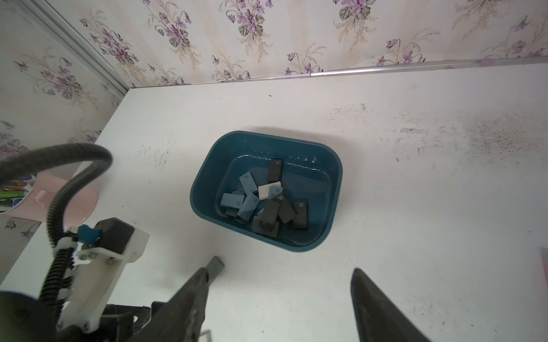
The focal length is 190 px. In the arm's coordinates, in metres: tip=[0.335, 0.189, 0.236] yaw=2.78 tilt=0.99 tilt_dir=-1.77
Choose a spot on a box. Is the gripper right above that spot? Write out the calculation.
Box: pixel (214, 166)
Spot straight below the gripper: (312, 283)
Gap right in the picture: about -0.176 m
Gap up in the picture: about 0.190 m
Picture right, in the arm's axes = (cos(yaw), sin(yaw)) = (cos(2.78), sin(2.78)) = (-0.935, 0.354)
Picture up, in the arm's axes = (-sin(yaw), cos(yaw)) = (-0.354, -0.935)
Move = gap right * picture right + gap up * picture up = -0.176 * (-0.935, 0.354) + 0.190 * (-0.354, -0.935) = (0.097, -0.240) m
Target = tip + move = (0.335, 0.189) + (0.097, -0.240) = (0.432, -0.051) m
Length of the move = sqrt(0.097^2 + (-0.240)^2) = 0.259 m
Lined up (within 0.02 m)? 0.259 >= 0.02, so no
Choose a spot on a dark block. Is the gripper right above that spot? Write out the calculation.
Dark block: pixel (215, 264)
Spot straight below the gripper: (312, 283)
Gap right in the picture: about -0.162 m
Gap up in the picture: about 0.025 m
Picture right, in the arm's axes = (cos(yaw), sin(yaw)) = (cos(2.78), sin(2.78)) = (-0.935, 0.354)
Picture up, in the arm's axes = (-sin(yaw), cos(yaw)) = (-0.354, -0.935)
Move = gap right * picture right + gap up * picture up = -0.162 * (-0.935, 0.354) + 0.025 * (-0.354, -0.935) = (0.143, -0.081) m
Target = tip + move = (0.335, 0.189) + (0.143, -0.081) = (0.478, 0.108) m
Length of the move = sqrt(0.143^2 + (-0.081)^2) = 0.164 m
Lined up (within 0.02 m)? 0.164 >= 0.02, so no
